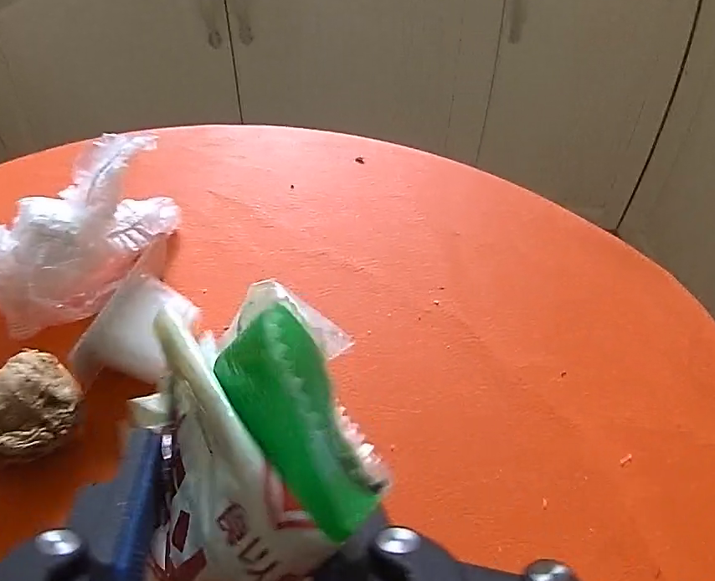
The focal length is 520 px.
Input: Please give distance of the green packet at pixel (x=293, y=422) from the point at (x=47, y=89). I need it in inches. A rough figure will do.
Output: about 33 in
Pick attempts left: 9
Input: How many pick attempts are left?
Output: 9 attempts
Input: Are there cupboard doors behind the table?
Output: Yes, pale cupboard doors run along the back.
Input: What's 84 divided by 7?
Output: It's 12
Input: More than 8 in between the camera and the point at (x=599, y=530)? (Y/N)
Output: N
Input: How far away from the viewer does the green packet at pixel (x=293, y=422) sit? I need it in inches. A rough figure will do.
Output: about 3 in
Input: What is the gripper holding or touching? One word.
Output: Wrapper
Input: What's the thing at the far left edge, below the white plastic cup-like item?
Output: It's a rough, brown, roundish lump.
